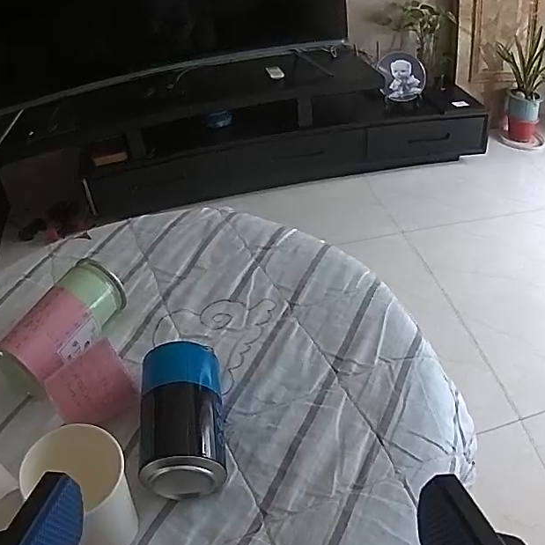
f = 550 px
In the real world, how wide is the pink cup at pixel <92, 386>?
7.0 cm
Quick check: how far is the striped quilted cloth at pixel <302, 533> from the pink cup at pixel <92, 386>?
20.2 cm
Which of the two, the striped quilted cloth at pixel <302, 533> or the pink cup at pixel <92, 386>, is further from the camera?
the pink cup
